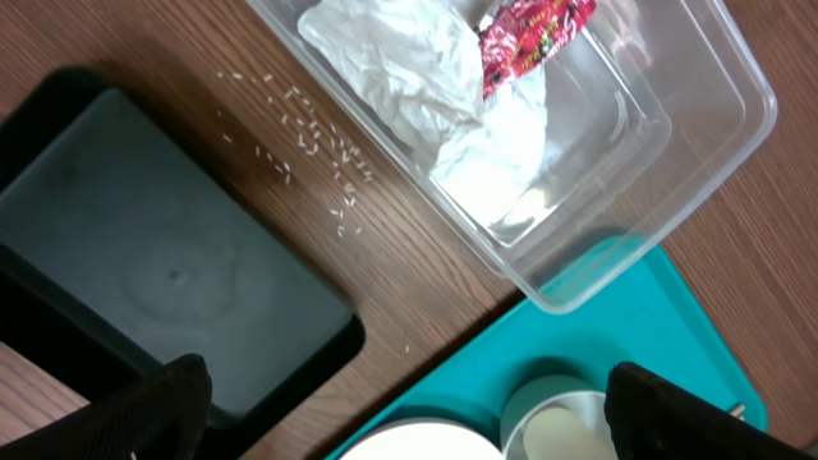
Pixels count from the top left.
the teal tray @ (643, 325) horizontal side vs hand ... right
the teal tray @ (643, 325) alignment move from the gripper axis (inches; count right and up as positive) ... 8.7, -7.1
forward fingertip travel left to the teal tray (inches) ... 9.5
